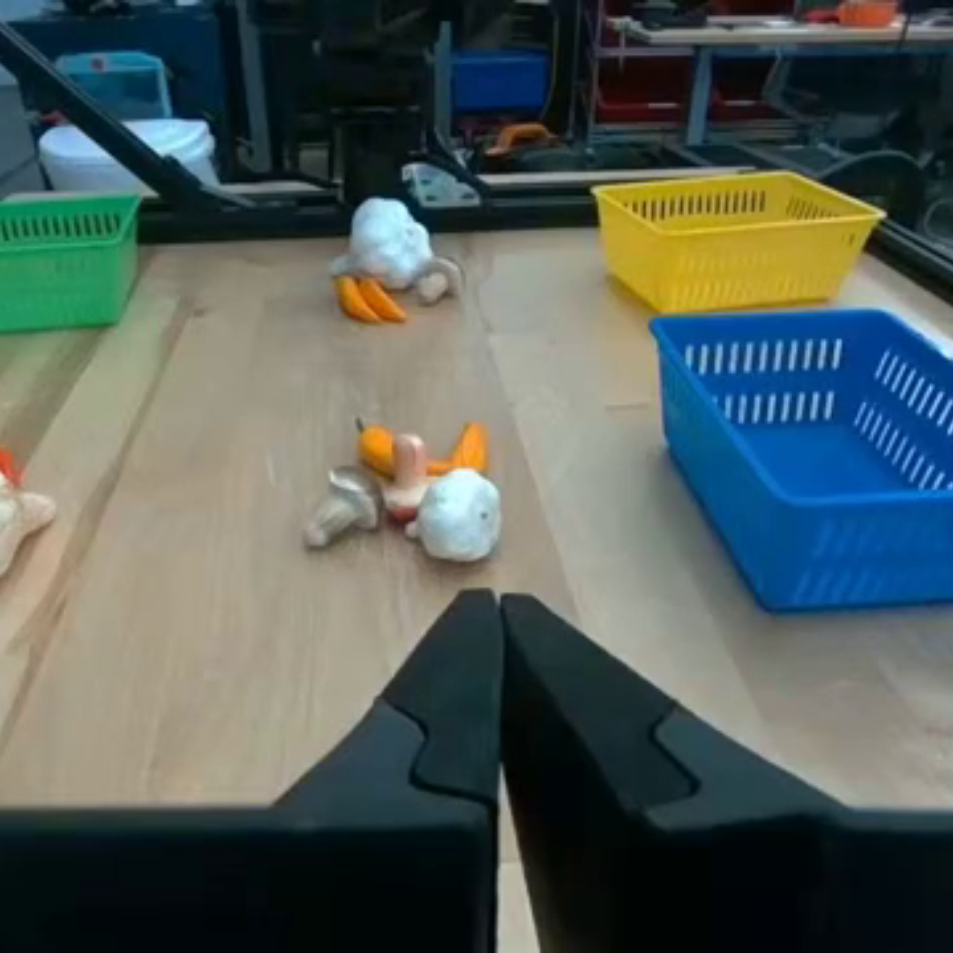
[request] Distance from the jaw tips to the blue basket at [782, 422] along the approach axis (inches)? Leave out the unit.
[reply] 11.6
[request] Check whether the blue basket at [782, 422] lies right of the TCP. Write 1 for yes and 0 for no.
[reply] 1
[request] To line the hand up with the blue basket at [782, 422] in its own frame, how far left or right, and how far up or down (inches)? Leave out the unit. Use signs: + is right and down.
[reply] (6.3, 2.4)
